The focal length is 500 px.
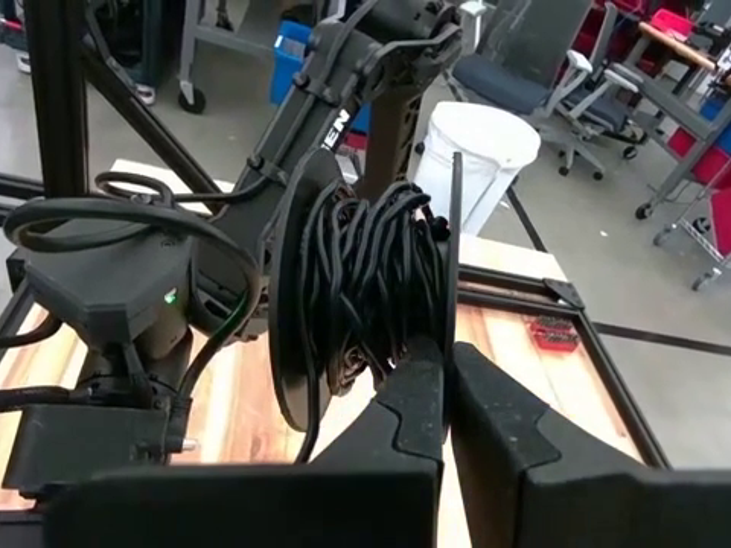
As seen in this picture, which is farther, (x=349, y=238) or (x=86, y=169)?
(x=86, y=169)

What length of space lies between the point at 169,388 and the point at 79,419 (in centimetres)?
7.4

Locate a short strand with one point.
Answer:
[445,216]

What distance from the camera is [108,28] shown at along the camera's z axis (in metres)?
2.270

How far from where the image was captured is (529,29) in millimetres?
2747

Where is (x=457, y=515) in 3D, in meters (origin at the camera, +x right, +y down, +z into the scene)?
(0.092, 0.241, 0.484)

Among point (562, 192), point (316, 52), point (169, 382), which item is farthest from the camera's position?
point (562, 192)

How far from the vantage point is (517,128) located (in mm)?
1903

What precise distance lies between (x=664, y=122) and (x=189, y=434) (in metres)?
4.198

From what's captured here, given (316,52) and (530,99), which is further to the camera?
(530,99)

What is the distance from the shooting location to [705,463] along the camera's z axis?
5.862 ft

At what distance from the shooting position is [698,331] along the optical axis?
8.055 ft

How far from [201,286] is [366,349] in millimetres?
207

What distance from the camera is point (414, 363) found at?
90 millimetres

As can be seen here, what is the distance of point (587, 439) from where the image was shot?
63 millimetres

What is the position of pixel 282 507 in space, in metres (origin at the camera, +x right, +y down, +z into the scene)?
(-0.006, 0.017, 0.035)

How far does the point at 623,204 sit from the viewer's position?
340.2cm

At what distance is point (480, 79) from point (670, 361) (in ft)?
5.628
